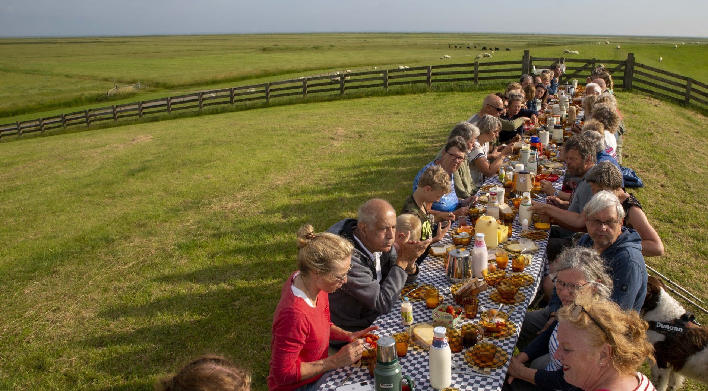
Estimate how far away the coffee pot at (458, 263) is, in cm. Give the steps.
Opposite edges: (458, 248), (458, 282)
Actual size across the line of sight ~ 27.3 cm
Size in the image = 282 - 248 = 34 px
Focal length ~ 460 px
Distance from the camera = focal length * actual size / size in the image = 460 * 27.3 / 34 = 369.4 cm
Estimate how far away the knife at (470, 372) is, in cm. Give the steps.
Opposite edges: (451, 370), (494, 376)
Actual size across the line of sight ~ 24.8 cm
Size in the image = sqrt((494 - 451)**2 + (376 - 370)**2) = 43 px
Distance from the camera = focal length * actual size / size in the image = 460 * 24.8 / 43 = 265.3 cm
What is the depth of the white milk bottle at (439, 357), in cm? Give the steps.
Opposite edges: (440, 326), (440, 389)
Actual size across the line of sight ~ 34.7 cm
Size in the image = 389 - 326 = 63 px
Distance from the camera = focal length * actual size / size in the image = 460 * 34.7 / 63 = 253.4 cm
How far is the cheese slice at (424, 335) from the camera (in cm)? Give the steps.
Opposite edges: (424, 323), (424, 346)
Actual size across the line of sight ~ 14.9 cm
Size in the image = 346 - 323 = 23 px
Distance from the camera = focal length * actual size / size in the image = 460 * 14.9 / 23 = 298.0 cm
